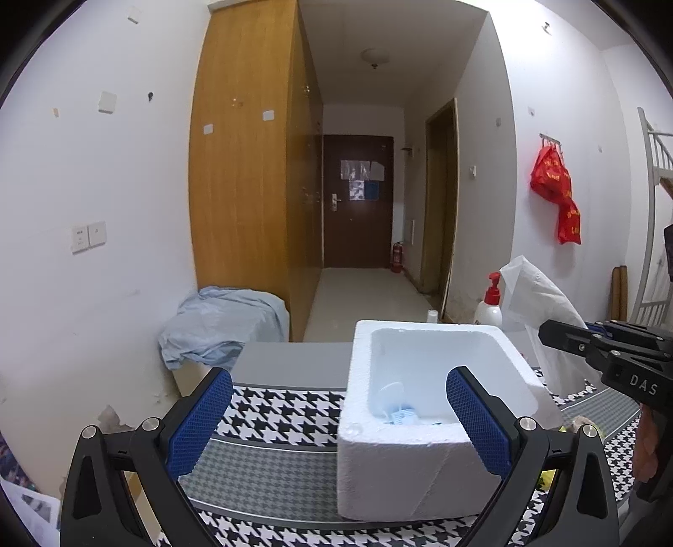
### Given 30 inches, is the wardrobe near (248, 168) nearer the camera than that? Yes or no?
No

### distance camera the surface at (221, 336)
I'd estimate 102.2 centimeters.

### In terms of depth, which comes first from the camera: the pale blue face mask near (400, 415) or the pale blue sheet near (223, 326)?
It's the pale blue face mask.

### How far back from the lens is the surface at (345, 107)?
Approximately 314.8 centimeters.

